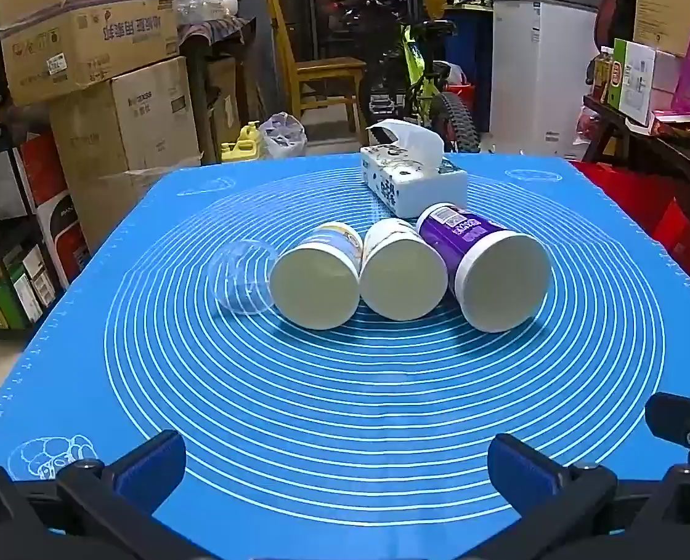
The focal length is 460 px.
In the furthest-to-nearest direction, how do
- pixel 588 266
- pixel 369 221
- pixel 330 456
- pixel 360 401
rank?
1. pixel 369 221
2. pixel 588 266
3. pixel 360 401
4. pixel 330 456

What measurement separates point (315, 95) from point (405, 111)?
142.7 cm

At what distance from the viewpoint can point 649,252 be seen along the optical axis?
1.464ft

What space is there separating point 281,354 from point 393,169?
0.901ft

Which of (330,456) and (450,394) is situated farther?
(450,394)

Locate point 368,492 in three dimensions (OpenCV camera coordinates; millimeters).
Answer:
(13, 119, 238)

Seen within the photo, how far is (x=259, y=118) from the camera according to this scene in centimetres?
216.6

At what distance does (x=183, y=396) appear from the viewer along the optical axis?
308mm

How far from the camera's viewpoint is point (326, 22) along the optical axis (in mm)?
2918

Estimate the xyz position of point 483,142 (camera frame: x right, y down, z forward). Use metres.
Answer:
(0.699, -0.712, 2.202)

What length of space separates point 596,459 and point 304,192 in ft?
1.580

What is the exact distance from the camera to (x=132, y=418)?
0.950ft

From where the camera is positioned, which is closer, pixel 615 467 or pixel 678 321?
pixel 615 467

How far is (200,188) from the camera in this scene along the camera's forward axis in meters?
0.653

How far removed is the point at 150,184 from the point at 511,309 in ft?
3.497

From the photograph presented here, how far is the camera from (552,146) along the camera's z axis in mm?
1532

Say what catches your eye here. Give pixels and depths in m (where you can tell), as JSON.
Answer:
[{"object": "blue mat", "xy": [339, 417], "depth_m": 0.287}, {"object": "white tissue box", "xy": [413, 180], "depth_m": 0.496}, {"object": "bicycle", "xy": [419, 85], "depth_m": 1.264}, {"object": "clear plastic cup", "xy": [244, 285]}]

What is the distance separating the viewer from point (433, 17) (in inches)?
89.97
